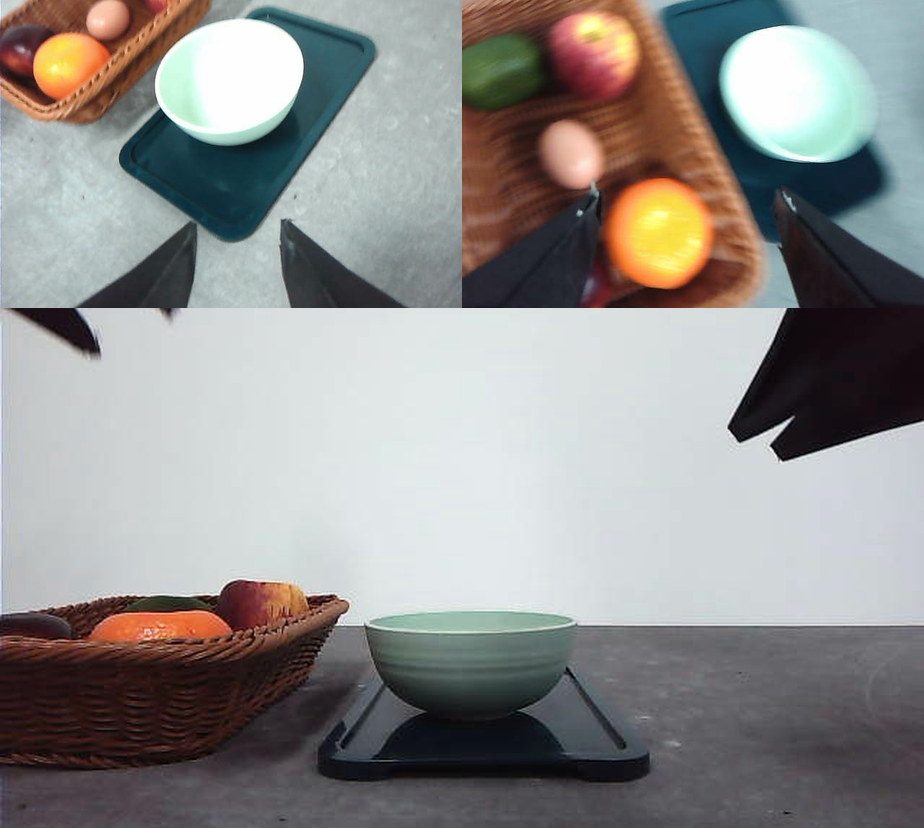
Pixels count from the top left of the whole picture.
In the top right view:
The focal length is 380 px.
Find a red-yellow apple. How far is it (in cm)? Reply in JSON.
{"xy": [594, 53], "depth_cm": 30.5}
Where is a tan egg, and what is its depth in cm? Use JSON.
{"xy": [569, 153], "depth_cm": 30.2}
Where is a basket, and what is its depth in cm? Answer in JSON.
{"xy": [690, 135], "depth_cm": 32.1}
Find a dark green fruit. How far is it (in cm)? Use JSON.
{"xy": [494, 70], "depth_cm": 30.1}
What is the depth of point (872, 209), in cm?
39.9
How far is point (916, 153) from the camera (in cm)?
43.8
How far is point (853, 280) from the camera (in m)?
0.078
